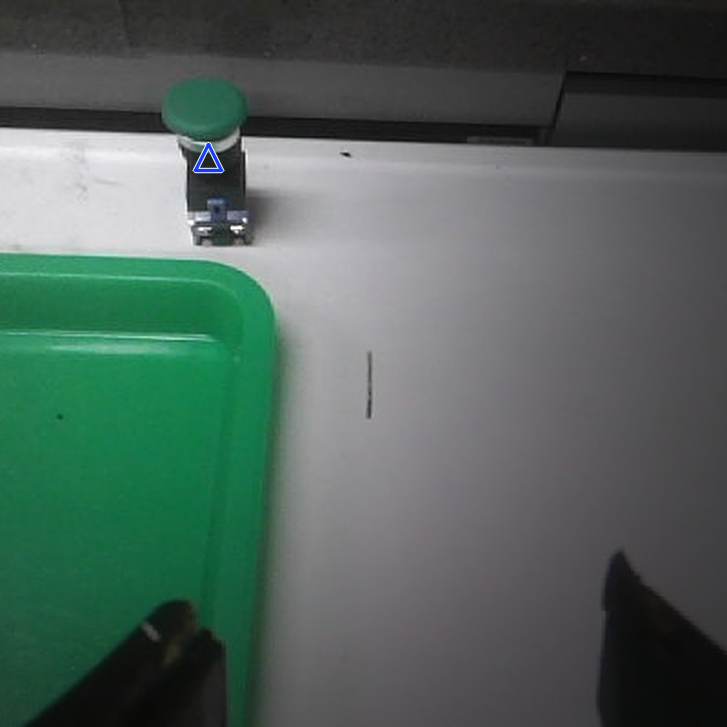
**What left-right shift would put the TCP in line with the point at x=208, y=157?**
I'd say 9 cm to the left.

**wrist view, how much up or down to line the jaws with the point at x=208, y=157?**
Offset is 4 cm up.

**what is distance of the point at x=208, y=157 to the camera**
Depth: 41 cm.

